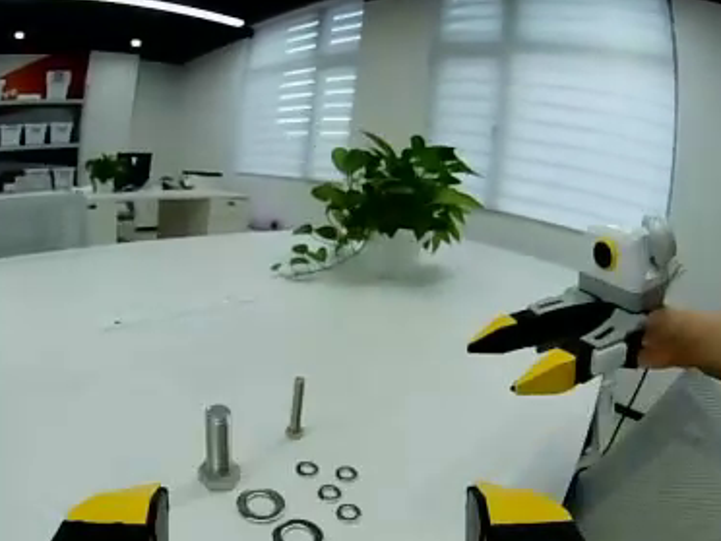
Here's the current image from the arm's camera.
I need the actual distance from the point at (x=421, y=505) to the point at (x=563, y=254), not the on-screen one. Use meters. 2.174 meters
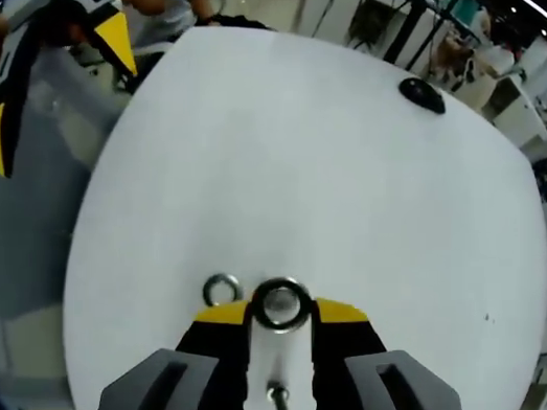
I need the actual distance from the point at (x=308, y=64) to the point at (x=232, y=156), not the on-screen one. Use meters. 0.205 meters
